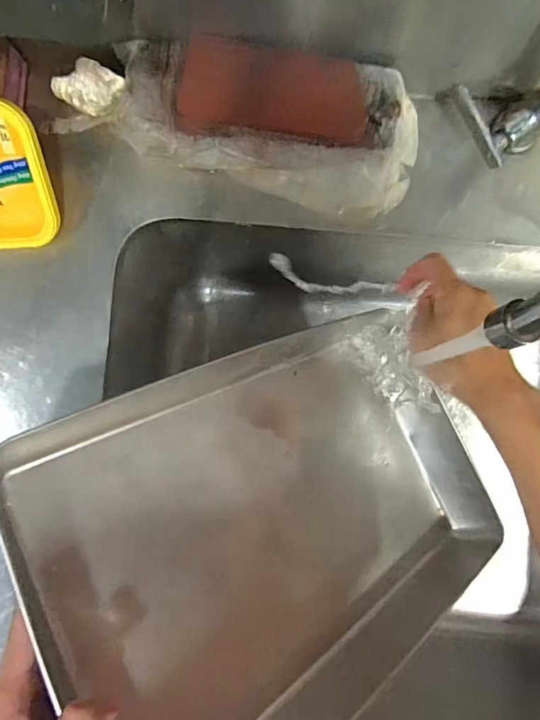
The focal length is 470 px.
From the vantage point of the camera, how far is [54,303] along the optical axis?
437 millimetres

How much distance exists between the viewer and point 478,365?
0.345 m

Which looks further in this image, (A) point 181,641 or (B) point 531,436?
(A) point 181,641

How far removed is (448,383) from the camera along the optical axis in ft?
1.156

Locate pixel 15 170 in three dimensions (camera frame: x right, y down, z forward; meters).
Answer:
(-0.210, -0.156, 0.391)

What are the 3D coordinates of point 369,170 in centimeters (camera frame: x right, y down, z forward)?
(8.6, -16.4, 40.9)

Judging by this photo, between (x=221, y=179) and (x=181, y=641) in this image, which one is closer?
(x=181, y=641)

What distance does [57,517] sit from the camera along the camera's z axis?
13.33 inches

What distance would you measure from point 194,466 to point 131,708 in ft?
0.566

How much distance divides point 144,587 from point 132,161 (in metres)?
0.366

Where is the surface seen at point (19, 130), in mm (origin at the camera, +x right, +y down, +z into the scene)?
(-198, -181, 374)

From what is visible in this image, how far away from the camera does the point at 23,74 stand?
423 millimetres

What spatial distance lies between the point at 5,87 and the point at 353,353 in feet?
1.404

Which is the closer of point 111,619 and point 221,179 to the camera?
point 111,619

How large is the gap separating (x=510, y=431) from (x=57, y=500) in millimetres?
326

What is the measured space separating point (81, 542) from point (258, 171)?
340mm

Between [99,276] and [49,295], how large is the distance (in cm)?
5.2

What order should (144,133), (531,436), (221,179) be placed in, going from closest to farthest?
(531,436), (144,133), (221,179)

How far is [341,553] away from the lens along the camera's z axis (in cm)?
46.4

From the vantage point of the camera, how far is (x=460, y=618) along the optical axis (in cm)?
69.1

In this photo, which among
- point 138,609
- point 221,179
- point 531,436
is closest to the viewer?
point 531,436

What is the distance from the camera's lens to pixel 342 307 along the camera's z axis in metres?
0.703

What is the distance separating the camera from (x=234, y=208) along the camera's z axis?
0.436m
